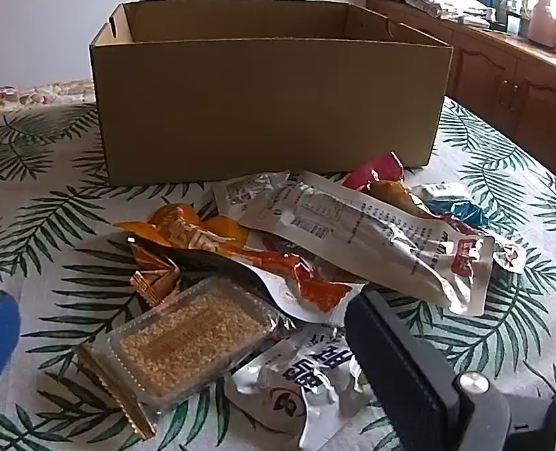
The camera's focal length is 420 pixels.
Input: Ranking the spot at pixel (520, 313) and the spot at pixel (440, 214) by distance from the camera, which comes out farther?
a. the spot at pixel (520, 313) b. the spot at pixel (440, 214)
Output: b
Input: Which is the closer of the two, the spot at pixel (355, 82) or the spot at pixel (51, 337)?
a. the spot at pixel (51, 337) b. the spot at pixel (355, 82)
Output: a
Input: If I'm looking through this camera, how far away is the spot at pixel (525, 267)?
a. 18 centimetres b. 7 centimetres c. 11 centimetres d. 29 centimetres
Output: d
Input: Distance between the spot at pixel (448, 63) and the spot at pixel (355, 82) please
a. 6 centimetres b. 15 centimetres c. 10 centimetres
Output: c
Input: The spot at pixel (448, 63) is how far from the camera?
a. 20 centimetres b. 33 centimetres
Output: b
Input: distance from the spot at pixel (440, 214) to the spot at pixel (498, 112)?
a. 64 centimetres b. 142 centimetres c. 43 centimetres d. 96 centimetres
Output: b
